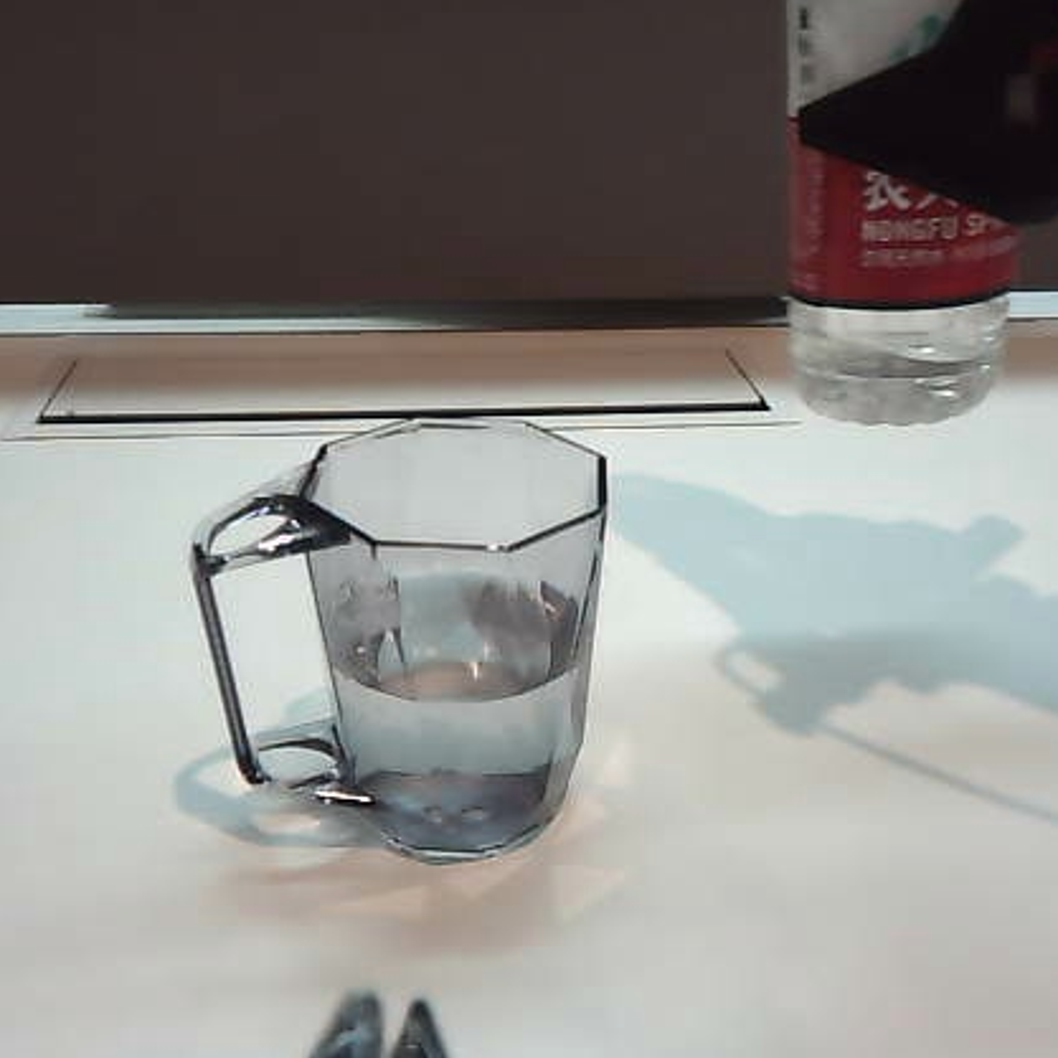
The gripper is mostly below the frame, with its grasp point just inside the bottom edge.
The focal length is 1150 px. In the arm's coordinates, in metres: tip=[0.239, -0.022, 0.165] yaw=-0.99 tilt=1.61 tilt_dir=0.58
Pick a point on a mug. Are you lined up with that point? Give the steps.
Mug: pixel (460, 635)
Spot straight below the gripper: below the image
Offset right in the image ≈ -0.003 m
Offset up in the image ≈ 0.176 m
Image right, in the arm's axes = (cos(yaw), sin(yaw)) = (cos(-0.99), sin(-0.99)) = (0.549, -0.836)
Image up, in the arm's axes = (-sin(yaw), cos(yaw)) = (0.836, 0.549)
Move = offset right · image right + offset up · image up = -0.003 · (0.549, -0.836) + 0.176 · (0.836, 0.549) = (0.145, 0.099) m
Goal = tip + move = (0.239, -0.022) + (0.145, 0.099) = (0.384, 0.077) m
Distance to move = √(0.145² + 0.099²) = 0.176 m
Lined up (within 0.02 m)? 0.176 ≥ 0.02, so no
